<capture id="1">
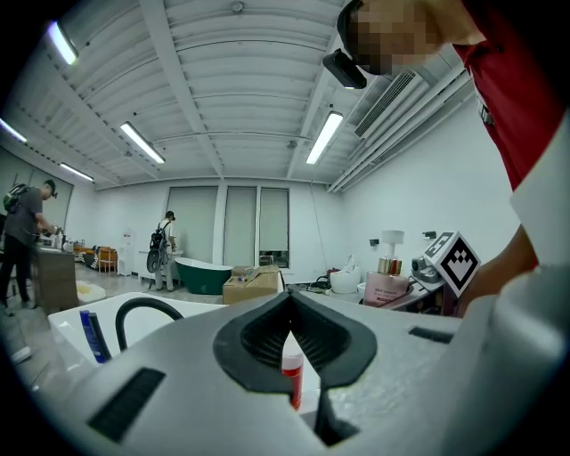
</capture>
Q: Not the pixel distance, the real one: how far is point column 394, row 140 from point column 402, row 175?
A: 0.65 m
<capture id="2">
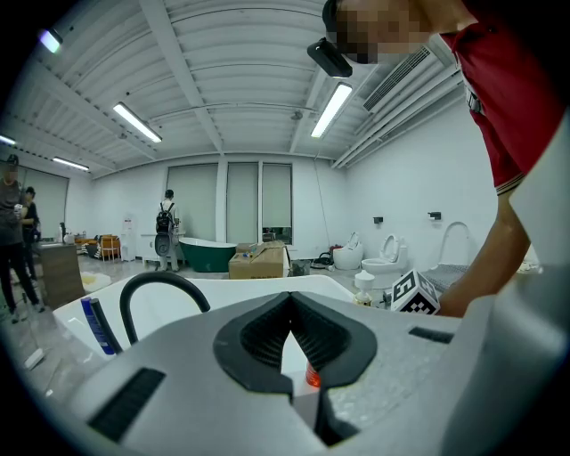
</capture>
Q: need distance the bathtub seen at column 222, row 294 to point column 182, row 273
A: 2.38 m
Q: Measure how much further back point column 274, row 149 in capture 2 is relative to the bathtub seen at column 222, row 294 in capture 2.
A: 2.43 m
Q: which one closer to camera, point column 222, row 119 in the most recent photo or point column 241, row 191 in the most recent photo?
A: Point column 222, row 119 in the most recent photo
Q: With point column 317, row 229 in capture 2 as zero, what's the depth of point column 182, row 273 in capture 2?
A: -1.22 m
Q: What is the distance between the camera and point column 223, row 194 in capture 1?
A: 3.36 m
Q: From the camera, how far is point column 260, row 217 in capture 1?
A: 3.46 m
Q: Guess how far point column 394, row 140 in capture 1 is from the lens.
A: 1.65 m
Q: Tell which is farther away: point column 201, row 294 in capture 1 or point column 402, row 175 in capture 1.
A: Point column 201, row 294 in capture 1
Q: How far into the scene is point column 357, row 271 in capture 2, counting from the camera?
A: 2.65 m
